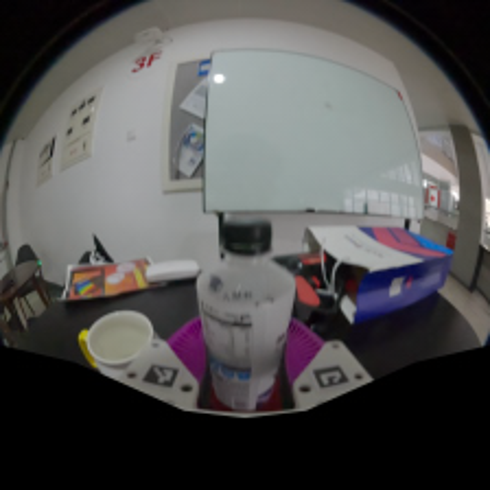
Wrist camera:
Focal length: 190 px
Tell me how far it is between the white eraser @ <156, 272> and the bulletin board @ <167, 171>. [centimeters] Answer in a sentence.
The straight-line distance between the white eraser @ <156, 272> and the bulletin board @ <167, 171> is 89.9 cm.
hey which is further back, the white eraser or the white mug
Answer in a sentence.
Of the white eraser and the white mug, the more distant from the viewpoint is the white eraser.
